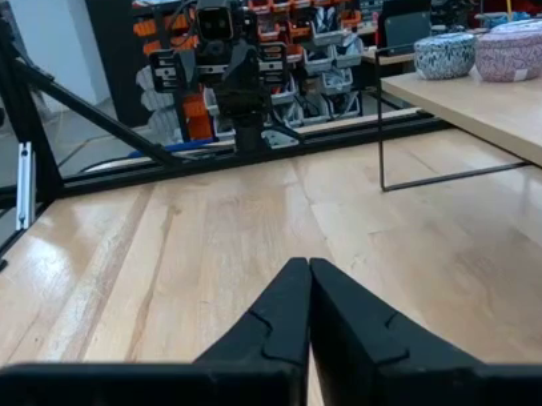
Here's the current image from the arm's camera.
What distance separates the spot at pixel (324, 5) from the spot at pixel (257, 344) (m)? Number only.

2.366

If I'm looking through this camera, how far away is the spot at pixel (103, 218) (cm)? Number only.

53.8

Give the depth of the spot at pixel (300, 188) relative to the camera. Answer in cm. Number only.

53.1

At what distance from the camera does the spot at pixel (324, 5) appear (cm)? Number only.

217.9

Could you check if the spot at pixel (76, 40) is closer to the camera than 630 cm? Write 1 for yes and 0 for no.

1

